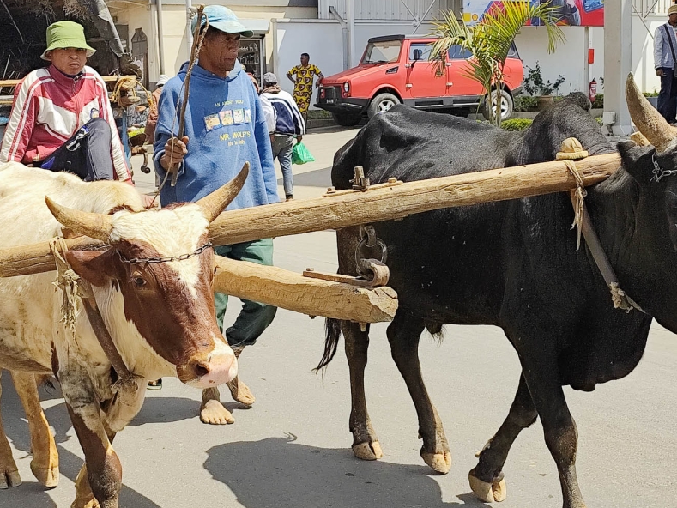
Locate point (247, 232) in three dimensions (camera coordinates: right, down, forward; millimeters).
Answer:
(-293, -68, 3201)

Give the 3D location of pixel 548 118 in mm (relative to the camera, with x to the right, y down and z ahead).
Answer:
(833, -536, 3941)

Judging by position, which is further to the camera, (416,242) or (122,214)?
(416,242)

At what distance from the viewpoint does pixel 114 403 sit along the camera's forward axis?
3575 mm

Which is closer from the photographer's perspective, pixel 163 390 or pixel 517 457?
pixel 517 457

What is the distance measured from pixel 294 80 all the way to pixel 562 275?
62.3 feet

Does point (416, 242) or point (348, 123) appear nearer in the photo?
point (416, 242)

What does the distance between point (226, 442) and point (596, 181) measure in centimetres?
235

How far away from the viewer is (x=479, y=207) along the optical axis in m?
4.14

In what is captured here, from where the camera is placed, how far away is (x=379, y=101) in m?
20.5

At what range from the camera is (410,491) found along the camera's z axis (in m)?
4.28

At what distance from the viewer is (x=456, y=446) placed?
4712mm

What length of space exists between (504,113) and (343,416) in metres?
16.3

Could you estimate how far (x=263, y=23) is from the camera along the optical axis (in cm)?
2307

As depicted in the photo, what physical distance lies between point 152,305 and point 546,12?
10.6 m

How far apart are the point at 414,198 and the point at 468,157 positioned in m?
1.25

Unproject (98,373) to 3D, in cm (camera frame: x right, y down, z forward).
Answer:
(-85, 42, 354)

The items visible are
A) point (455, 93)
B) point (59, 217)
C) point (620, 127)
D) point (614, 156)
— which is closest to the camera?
point (59, 217)

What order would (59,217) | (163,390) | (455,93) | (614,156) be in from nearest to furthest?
(59,217)
(614,156)
(163,390)
(455,93)

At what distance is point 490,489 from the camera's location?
13.4ft

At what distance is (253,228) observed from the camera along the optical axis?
3203 millimetres

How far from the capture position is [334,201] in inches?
128

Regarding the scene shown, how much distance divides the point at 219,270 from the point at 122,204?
0.41 meters
